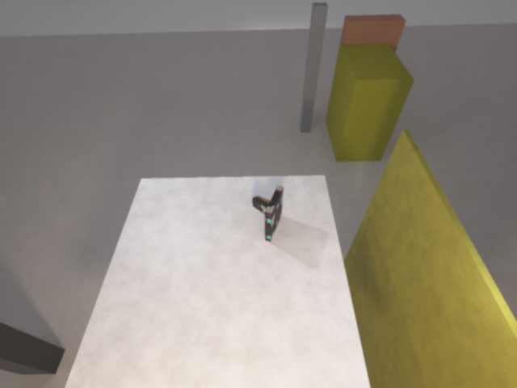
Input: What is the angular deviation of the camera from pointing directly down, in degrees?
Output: 40
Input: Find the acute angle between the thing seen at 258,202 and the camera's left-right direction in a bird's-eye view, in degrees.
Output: 41
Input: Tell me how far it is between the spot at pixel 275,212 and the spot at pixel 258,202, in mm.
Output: 154
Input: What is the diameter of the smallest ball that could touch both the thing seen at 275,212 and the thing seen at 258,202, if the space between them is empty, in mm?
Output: 16
